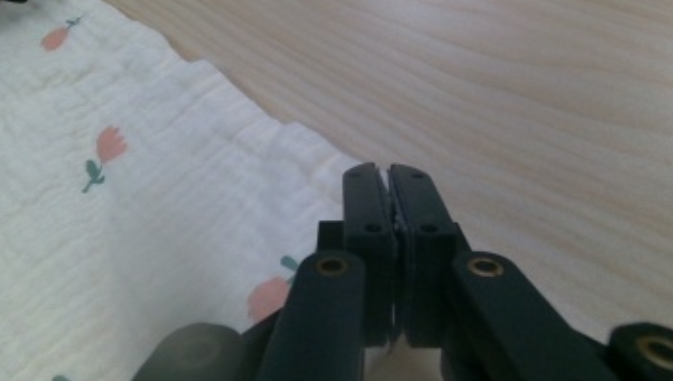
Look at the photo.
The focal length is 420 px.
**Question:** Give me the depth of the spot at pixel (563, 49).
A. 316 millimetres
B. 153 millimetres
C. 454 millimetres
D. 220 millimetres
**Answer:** B. 153 millimetres

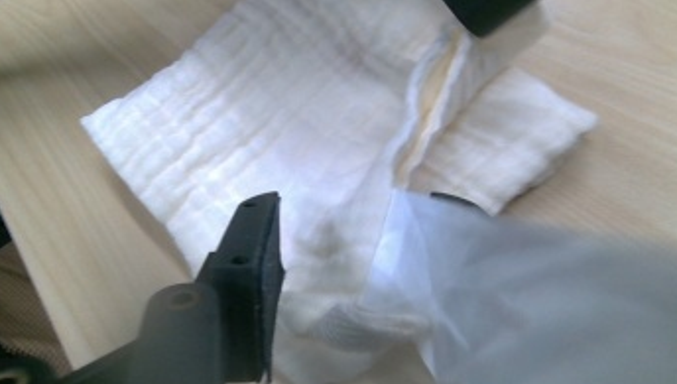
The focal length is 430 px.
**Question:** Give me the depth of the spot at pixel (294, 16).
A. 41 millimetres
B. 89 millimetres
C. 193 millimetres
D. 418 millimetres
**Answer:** C. 193 millimetres

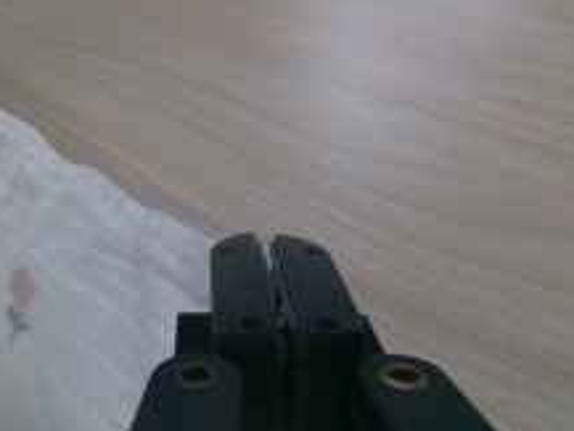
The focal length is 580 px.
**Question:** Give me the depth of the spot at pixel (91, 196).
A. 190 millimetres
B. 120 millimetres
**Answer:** A. 190 millimetres

